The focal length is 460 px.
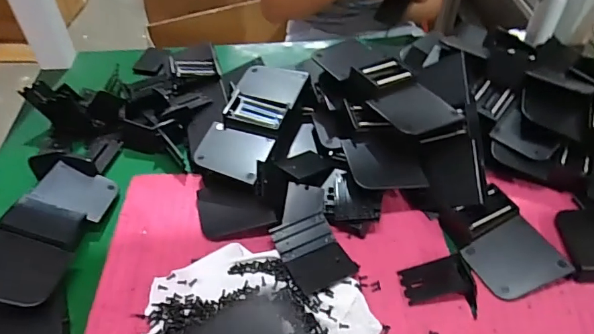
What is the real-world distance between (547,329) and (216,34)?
4.452 ft

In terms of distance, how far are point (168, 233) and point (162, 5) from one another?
1.25 m

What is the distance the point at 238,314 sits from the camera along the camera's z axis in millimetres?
379

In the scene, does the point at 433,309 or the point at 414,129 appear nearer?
the point at 433,309

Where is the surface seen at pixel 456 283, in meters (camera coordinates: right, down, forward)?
(0.140, 0.102, 0.401)

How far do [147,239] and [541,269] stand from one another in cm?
35.8

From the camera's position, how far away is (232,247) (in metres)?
0.42

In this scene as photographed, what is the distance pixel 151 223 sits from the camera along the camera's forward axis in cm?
44.8

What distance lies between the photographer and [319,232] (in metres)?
0.43

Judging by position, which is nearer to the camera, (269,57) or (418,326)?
(418,326)

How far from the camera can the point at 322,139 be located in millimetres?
483

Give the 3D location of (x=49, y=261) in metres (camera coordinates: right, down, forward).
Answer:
(-0.215, 0.082, 0.396)

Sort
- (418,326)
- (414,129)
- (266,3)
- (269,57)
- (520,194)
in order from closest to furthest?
(418,326), (414,129), (520,194), (269,57), (266,3)

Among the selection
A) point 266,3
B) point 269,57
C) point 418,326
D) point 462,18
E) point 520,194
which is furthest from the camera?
point 462,18

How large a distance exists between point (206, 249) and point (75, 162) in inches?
6.88

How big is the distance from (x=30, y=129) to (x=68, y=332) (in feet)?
0.91

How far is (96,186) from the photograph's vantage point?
0.47m

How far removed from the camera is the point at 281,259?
1.344 feet

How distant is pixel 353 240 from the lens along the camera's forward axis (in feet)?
1.42

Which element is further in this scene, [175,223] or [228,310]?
[175,223]

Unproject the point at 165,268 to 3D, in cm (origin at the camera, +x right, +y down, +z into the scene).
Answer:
(-11.8, 9.2, 41.2)

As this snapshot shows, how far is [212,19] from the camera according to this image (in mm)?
1481

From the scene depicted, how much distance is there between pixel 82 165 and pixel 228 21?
3.765ft
